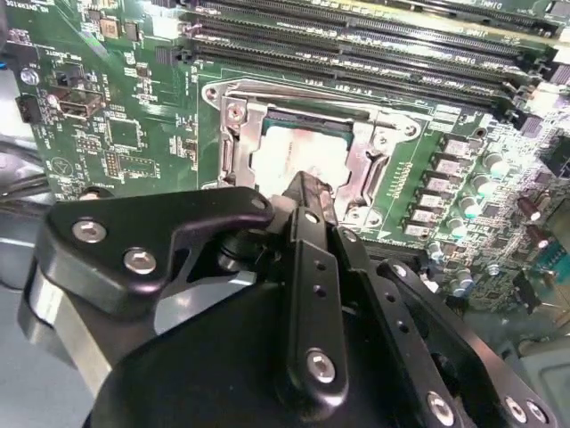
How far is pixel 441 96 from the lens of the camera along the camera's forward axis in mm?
155

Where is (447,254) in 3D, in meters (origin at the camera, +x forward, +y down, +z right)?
(0.212, 0.026, 0.099)

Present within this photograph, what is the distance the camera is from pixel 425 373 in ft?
0.235

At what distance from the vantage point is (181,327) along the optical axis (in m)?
0.067

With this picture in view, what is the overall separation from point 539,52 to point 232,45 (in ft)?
0.403

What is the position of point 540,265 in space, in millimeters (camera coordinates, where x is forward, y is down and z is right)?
(210, 32, 155)

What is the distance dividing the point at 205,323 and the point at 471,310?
9.11 inches

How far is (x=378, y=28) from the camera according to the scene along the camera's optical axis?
0.460ft

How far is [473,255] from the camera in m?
0.213

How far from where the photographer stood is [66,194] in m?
0.209

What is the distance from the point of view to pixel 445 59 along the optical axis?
0.145m

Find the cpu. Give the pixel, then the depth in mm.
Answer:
(285, 152), 172 mm

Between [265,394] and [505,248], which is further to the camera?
[505,248]

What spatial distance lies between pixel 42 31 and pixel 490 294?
0.290 metres

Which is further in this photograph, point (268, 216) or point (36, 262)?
point (268, 216)

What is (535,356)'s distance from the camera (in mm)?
188

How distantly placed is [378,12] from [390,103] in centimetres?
3.8

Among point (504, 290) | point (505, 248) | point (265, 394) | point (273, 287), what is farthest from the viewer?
point (504, 290)
